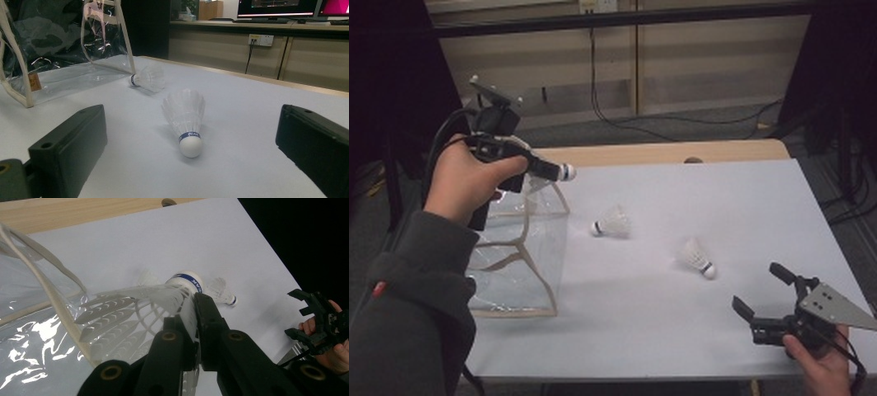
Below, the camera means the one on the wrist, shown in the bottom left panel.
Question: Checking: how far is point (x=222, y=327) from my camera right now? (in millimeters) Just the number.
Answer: 79

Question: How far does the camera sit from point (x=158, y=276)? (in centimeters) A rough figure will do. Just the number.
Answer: 41

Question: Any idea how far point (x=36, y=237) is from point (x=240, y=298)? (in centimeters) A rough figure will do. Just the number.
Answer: 47

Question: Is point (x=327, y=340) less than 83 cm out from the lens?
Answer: Yes

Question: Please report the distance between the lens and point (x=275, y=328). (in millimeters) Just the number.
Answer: 478

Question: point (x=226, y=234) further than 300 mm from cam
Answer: Yes

